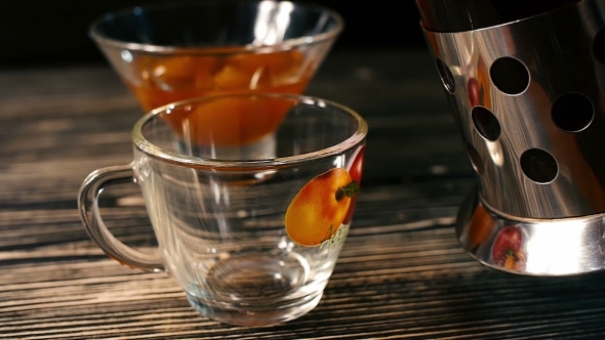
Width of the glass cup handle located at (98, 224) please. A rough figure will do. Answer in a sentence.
The true width of the glass cup handle located at (98, 224) is 3 centimetres.
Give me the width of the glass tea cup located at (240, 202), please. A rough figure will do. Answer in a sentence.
The real width of the glass tea cup located at (240, 202) is roughly 9 centimetres.
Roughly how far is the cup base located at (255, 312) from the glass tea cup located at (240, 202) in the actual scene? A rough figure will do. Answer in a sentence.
In the real scene, the cup base located at (255, 312) and the glass tea cup located at (240, 202) are separated by 4 centimetres, point to point.
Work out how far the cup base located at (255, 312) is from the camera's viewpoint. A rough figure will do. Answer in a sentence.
The camera is separated from the cup base located at (255, 312) by 37 centimetres.
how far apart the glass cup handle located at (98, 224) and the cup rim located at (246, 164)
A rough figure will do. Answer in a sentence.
The glass cup handle located at (98, 224) and the cup rim located at (246, 164) sit about 7 centimetres from each other.
